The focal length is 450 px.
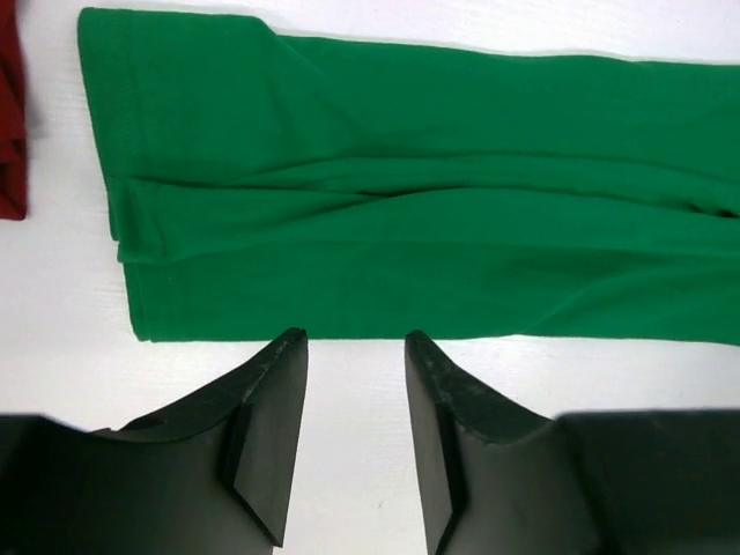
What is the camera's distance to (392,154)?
9.41 inches

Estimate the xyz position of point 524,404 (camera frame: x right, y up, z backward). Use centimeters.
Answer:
(10.6, -8.4, -31.5)

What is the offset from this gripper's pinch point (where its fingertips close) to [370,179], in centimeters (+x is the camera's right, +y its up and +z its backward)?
(0.4, 7.1, -9.0)

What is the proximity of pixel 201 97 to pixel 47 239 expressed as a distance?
11.1 centimetres

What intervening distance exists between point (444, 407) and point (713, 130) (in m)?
0.285

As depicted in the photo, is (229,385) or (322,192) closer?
(229,385)

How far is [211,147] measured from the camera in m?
0.223

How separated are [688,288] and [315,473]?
27.5 cm

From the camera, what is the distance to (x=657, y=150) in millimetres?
262

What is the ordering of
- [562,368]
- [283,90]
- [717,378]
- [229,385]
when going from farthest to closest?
[717,378]
[562,368]
[283,90]
[229,385]

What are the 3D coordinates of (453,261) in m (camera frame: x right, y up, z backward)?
(0.047, 0.013, -0.264)

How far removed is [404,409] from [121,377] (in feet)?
0.574

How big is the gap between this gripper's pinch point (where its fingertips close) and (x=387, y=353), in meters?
0.141

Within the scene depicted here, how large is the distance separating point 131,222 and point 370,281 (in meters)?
0.130

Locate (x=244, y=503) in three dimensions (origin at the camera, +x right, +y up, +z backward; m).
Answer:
(-0.023, -0.039, -0.080)

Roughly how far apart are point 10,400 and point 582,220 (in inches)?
13.63

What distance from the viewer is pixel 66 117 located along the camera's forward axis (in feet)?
0.713

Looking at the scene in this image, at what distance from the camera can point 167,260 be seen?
24.0 centimetres

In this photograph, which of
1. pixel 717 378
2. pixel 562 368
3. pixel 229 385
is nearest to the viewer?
pixel 229 385

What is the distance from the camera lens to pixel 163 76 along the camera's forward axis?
0.211 meters

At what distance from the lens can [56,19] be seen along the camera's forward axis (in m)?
0.204

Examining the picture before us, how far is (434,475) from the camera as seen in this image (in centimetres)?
8.4

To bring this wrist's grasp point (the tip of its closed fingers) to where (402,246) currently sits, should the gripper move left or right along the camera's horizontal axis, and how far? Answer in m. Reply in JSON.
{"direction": "right", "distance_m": 0.023}

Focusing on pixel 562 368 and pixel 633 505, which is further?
pixel 562 368

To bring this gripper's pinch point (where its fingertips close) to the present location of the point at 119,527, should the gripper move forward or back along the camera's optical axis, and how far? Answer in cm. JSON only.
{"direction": "back", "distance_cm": 10.2}

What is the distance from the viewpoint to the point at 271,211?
0.783 ft
